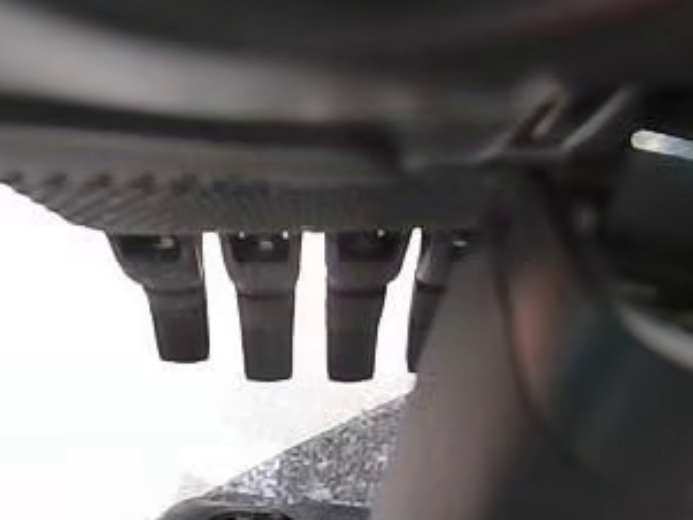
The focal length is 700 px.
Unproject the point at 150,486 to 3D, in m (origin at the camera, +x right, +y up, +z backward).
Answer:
(-0.141, -0.163, -0.479)

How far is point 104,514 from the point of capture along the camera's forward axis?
0.468 meters

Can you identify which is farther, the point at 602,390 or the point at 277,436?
the point at 277,436

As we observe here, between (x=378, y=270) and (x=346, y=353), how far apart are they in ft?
0.115

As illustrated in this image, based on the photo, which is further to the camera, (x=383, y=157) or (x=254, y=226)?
(x=254, y=226)

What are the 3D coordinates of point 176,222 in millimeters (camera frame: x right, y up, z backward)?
(-20, 4, -84)

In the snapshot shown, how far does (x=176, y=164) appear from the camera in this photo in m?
0.064

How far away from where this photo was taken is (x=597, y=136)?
54mm

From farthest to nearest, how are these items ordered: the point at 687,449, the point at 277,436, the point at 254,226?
the point at 277,436
the point at 254,226
the point at 687,449

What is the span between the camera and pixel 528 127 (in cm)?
5.6

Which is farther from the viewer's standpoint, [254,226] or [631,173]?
[254,226]

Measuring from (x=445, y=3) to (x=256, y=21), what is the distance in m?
0.013

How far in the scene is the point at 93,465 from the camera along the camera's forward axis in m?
0.480

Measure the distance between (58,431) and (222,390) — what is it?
12.1 cm

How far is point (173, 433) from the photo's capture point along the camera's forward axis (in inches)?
19.48

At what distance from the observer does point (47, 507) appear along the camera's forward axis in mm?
466

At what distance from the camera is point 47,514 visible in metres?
0.464

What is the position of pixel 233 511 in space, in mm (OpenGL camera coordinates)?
(-77, -172, -454)

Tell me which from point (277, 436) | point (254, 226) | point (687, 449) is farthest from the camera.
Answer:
point (277, 436)

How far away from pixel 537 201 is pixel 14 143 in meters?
0.043

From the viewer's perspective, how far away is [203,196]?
7.5 centimetres

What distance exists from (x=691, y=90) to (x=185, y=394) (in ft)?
1.599
